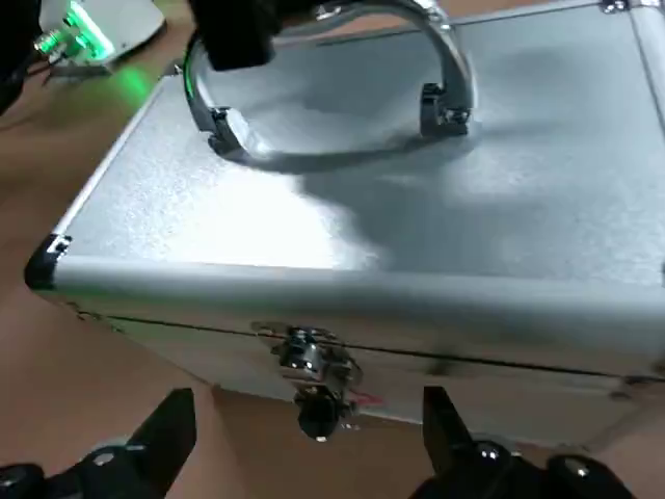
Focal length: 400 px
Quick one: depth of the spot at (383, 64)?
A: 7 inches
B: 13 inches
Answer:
A
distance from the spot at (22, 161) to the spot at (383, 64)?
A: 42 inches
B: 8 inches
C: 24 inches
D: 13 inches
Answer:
C
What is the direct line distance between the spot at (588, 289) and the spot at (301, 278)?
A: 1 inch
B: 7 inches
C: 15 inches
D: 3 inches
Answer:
D
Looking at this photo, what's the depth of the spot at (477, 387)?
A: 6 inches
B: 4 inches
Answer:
A
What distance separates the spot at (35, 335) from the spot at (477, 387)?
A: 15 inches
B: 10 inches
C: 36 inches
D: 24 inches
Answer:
A
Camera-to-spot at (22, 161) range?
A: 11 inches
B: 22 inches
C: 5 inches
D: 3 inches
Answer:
B
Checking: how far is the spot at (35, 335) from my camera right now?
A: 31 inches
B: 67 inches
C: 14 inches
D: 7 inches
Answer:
C
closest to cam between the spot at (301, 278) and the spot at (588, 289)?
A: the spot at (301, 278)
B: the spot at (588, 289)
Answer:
B
